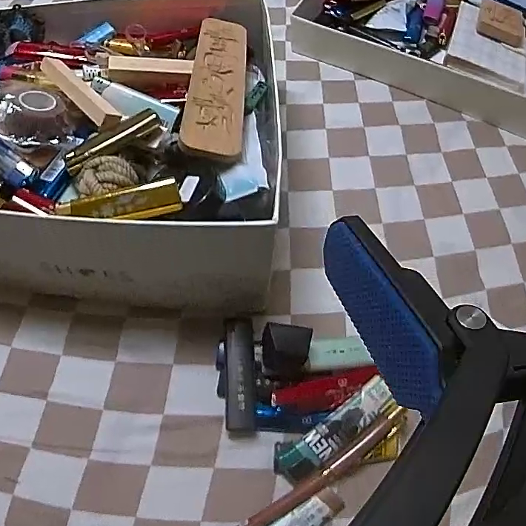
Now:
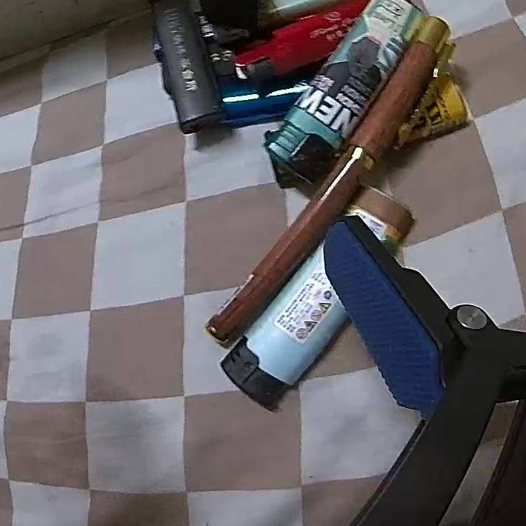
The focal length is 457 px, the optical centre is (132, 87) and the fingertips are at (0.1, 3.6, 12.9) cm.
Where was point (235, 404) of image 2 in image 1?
out of view
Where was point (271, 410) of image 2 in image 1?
out of view
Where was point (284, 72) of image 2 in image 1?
[300, 409]
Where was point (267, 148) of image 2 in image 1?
[276, 455]
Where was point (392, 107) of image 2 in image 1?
[356, 451]
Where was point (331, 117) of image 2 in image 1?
[320, 450]
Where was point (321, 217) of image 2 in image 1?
[294, 501]
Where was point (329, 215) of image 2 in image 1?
[299, 499]
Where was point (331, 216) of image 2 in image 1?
[300, 500]
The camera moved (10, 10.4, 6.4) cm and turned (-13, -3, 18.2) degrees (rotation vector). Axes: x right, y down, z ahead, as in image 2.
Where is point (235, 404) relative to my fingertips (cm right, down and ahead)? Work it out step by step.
Same point in image 1: out of view, so can't triangulate
Depth ~ 12.0 cm
Right of the camera ~ 3.4 cm
Down from the camera ~ 10.3 cm
From the fingertips = (right, down, depth) - fingertips = (3.4, 10.3, 12.0) - (0.1, 3.6, 12.9) = (3.3, 6.7, -0.9) cm
Would the fingertips close on that exact spot? no
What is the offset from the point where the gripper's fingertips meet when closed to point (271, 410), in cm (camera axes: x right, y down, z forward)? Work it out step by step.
Same point in image 1: out of view, so can't triangulate
Depth ~ 11.3 cm
Right of the camera ~ 4.4 cm
Down from the camera ~ 10.2 cm
From the fingertips = (right, down, depth) - fingertips = (4.4, 10.2, 11.3) - (0.1, 3.6, 12.9) = (4.3, 6.6, -1.6) cm
Would the fingertips close on that exact spot? no
